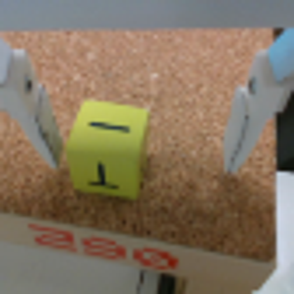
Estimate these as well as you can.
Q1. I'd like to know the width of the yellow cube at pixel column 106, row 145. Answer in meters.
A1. Approximately 0.033 meters.

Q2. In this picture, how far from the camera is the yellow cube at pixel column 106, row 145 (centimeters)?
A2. The depth is 16.2 centimeters.

